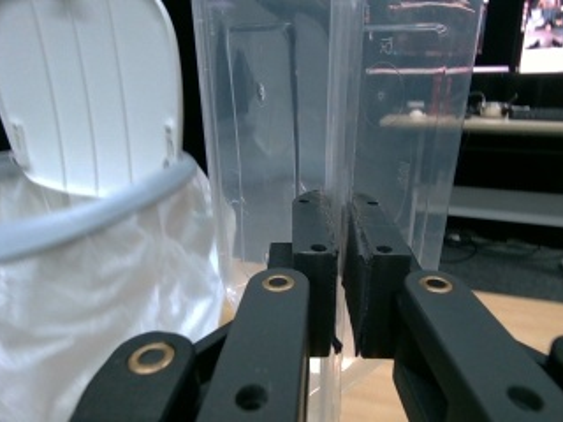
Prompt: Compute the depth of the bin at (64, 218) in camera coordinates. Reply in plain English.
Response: From the viewpoint of this photo, the bin at (64, 218) is 18.2 centimeters away.

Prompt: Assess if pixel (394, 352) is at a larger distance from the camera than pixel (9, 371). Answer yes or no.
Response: No.

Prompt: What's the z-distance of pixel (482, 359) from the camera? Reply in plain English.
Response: The range from the camera to pixel (482, 359) is 5.2 centimeters.

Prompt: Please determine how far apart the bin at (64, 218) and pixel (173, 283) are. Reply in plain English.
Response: Straight-line distance, the bin at (64, 218) to pixel (173, 283): 7.6 centimeters.

